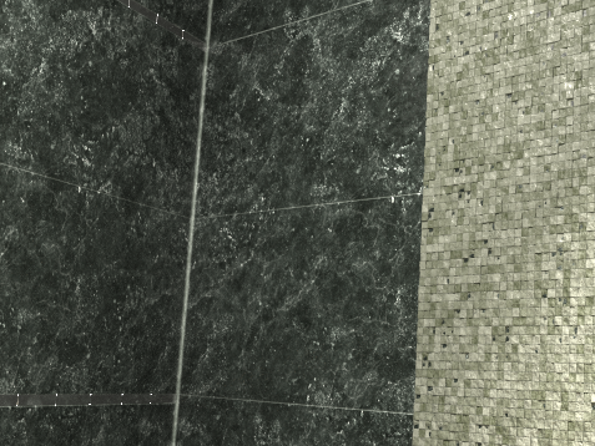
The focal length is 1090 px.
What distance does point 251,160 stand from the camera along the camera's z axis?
3.34m

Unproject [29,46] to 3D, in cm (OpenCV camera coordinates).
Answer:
(-66, -44, 283)

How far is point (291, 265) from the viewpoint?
123 inches

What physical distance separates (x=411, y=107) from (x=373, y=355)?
65 cm

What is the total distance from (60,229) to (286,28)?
902mm

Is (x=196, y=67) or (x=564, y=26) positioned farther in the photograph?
(x=196, y=67)

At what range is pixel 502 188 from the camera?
253 centimetres

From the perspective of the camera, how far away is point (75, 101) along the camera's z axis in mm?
2997

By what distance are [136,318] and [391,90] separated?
3.35 feet

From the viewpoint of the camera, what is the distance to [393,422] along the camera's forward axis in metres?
2.71

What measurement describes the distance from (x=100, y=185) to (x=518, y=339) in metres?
1.29

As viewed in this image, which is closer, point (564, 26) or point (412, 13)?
point (564, 26)

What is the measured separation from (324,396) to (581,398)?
33.4 inches

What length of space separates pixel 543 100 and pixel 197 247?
1.40 metres

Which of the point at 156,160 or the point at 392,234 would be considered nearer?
the point at 392,234

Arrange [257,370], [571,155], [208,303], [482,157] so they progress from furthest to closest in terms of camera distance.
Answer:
1. [208,303]
2. [257,370]
3. [482,157]
4. [571,155]

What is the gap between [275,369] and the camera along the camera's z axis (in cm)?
311

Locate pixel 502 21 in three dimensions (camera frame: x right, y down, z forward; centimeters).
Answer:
(49, -49, 259)

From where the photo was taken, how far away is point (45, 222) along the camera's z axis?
2.89m

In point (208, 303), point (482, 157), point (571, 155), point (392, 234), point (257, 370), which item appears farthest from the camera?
point (208, 303)

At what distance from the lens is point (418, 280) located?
2706mm

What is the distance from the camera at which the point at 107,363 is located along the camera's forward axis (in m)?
3.14

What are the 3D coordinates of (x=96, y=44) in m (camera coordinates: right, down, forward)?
(-0.54, -0.49, 3.08)
